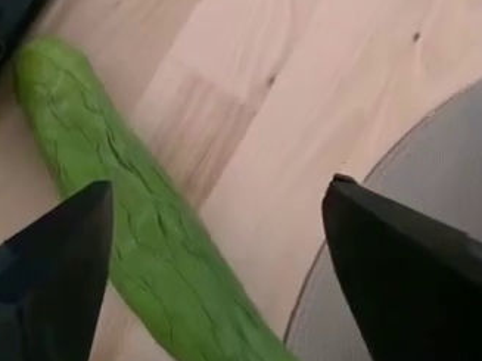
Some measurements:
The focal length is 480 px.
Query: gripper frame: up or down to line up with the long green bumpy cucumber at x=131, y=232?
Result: down
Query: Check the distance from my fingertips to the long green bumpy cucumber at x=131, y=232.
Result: 5.4 centimetres
